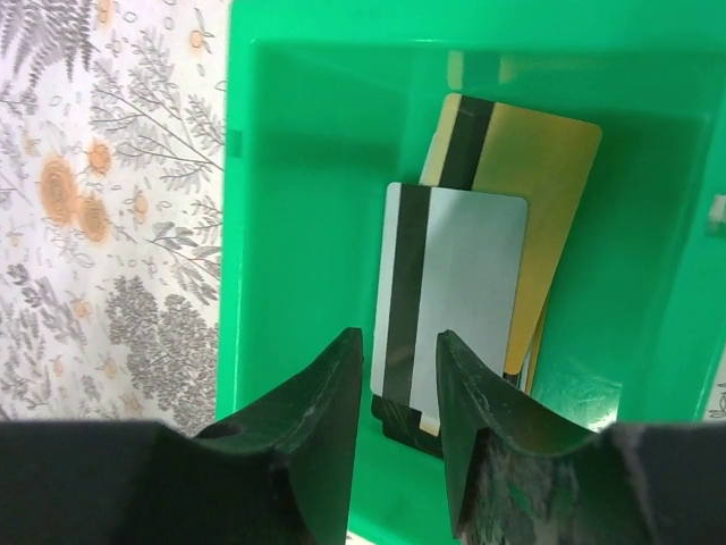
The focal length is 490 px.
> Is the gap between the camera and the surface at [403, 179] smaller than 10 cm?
No
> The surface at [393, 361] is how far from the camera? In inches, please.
6.9 in
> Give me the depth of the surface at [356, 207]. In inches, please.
6.7 in
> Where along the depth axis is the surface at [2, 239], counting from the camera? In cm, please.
39.0 cm
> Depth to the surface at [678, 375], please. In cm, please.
8.3 cm
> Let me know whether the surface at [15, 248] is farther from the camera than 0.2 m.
Yes
